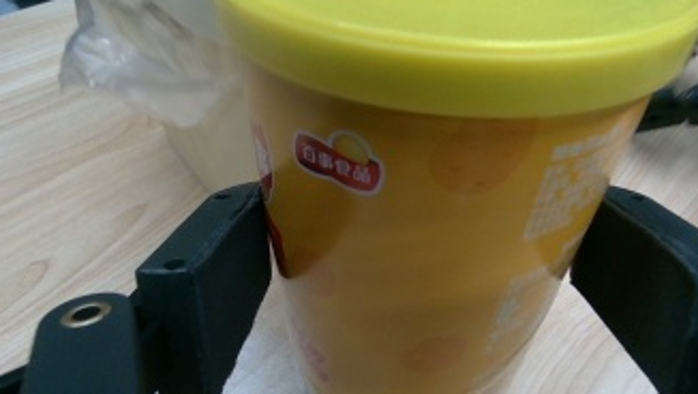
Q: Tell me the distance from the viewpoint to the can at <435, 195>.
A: 5.8 cm
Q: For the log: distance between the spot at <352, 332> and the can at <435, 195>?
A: 3.5 cm
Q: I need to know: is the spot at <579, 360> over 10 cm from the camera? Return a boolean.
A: true
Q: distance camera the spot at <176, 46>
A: 15.0 cm
